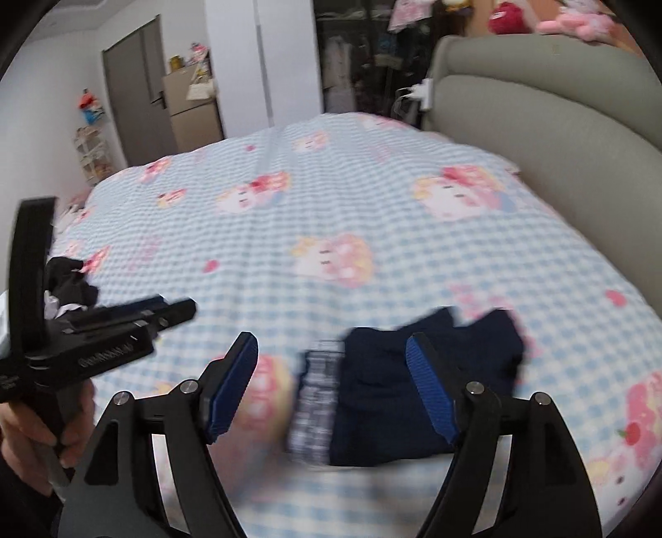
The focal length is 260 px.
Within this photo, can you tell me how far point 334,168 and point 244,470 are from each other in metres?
0.715

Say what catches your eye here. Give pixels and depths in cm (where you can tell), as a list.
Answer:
- grey-and-white patterned waistband [317,407]: 22.5 cm
- padded grey headboard [538,116]
- light blue gingham cartoon-print cover [331,215]: 53.3 cm

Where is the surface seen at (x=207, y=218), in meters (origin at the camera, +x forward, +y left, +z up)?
(0.592, 0.313, 0.132)

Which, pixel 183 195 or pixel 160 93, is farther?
pixel 160 93

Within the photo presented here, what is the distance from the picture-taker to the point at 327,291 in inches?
15.25

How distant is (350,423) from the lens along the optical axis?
0.198 meters

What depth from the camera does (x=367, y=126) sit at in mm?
835

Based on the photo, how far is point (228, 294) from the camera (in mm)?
395

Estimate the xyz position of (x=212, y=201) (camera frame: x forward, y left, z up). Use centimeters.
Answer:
(65.4, 33.7, 19.6)

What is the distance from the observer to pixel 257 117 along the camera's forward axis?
1681 millimetres

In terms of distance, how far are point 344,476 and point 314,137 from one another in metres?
0.953

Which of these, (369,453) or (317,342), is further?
(317,342)

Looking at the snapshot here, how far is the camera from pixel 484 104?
0.618 meters

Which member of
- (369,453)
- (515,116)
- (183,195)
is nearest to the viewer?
(369,453)

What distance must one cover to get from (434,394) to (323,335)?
0.261 m

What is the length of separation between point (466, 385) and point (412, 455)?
155 mm

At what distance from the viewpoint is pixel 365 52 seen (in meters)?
1.335

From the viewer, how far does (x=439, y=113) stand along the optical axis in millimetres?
921
